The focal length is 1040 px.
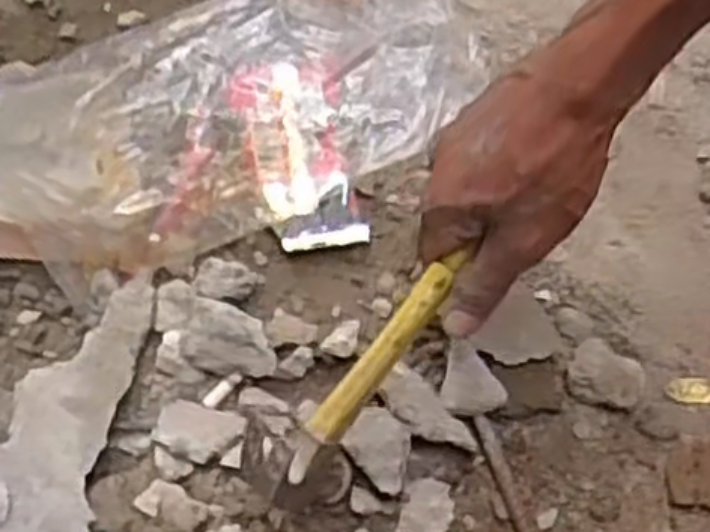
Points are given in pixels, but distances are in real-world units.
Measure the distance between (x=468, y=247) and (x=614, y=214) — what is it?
0.16 meters

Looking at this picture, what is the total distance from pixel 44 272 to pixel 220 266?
0.340 feet

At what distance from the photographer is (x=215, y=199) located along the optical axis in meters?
0.61

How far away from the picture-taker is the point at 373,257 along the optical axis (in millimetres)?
617

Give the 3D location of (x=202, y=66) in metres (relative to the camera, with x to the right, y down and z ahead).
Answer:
(-0.085, -0.112, 0.623)

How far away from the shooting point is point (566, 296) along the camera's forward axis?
601 mm

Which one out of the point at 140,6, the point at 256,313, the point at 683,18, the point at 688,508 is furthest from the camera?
the point at 140,6

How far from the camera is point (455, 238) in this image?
488 mm

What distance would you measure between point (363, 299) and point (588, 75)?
0.23 meters

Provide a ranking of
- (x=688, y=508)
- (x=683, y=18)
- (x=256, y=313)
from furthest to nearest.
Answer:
(x=256, y=313) → (x=688, y=508) → (x=683, y=18)

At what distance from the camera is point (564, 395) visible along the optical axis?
1.905 ft

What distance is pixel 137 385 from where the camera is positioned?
603 mm

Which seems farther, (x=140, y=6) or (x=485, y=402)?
(x=140, y=6)

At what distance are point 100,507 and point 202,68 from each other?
9.95 inches

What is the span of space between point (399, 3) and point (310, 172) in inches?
4.82

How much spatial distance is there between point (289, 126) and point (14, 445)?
0.23 metres

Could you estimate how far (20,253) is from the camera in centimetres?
63.0

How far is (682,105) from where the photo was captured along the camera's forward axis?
624 mm

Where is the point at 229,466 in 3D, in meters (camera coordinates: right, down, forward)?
(-0.068, 0.109, 0.569)

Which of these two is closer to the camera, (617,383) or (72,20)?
(617,383)

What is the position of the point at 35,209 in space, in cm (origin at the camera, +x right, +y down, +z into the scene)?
(-17.1, -2.9, 59.2)

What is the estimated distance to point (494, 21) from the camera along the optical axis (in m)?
0.65
